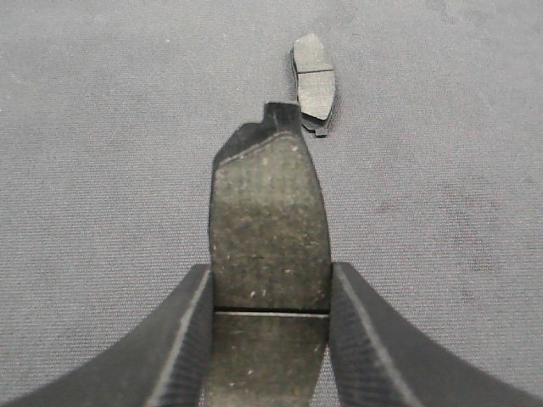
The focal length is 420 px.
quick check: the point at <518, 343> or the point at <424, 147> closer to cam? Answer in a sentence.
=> I'd say the point at <518, 343>.
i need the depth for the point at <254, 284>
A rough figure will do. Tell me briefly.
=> Estimated at 12 centimeters.
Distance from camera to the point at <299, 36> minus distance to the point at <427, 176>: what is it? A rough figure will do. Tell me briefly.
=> 7 centimeters more distance.
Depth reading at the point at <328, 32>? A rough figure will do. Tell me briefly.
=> Roughly 41 centimeters.
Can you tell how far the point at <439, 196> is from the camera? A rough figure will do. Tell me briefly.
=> 33 centimeters.
